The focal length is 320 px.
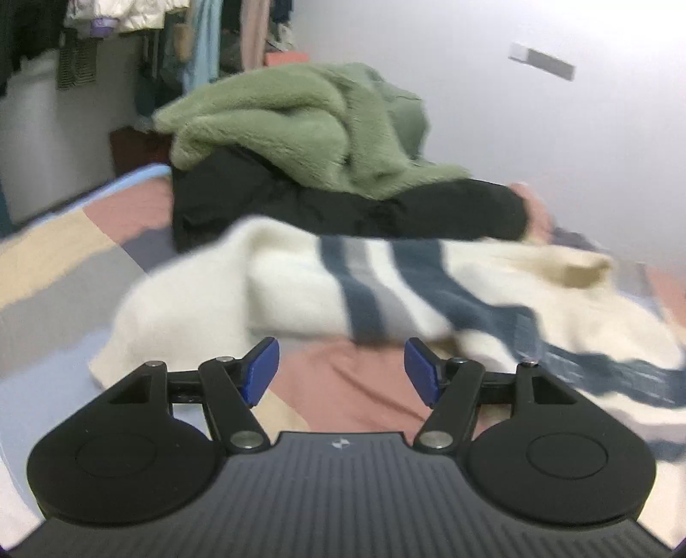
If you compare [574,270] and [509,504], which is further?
[574,270]

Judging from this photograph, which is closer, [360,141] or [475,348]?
[475,348]

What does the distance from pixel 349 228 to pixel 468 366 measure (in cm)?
36.4

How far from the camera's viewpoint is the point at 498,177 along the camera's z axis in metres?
1.60

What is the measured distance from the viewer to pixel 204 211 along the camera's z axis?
37.5 centimetres

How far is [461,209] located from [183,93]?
1347 mm

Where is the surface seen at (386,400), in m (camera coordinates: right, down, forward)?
(0.038, 0.116, 0.271)

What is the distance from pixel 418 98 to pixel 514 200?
304mm

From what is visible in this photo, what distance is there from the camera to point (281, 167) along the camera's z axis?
0.44 m

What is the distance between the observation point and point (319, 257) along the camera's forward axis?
0.38m

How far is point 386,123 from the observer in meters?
0.54

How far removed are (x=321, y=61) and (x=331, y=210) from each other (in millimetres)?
1853

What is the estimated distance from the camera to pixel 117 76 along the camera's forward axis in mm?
1098

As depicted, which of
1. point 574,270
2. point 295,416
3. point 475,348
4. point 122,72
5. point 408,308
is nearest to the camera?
point 295,416

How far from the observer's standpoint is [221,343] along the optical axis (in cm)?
25.2

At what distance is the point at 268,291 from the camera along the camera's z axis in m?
0.31

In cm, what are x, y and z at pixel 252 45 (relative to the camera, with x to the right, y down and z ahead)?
(-42.2, -104.7, 117.5)

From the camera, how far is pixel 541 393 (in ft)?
0.26

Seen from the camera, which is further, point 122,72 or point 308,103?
point 122,72

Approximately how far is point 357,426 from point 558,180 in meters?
1.76

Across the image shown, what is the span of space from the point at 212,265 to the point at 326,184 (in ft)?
0.78

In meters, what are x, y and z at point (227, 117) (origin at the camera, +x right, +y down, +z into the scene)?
(-0.183, -0.244, 0.444)

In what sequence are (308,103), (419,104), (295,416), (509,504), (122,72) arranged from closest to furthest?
(509,504) → (295,416) → (308,103) → (419,104) → (122,72)
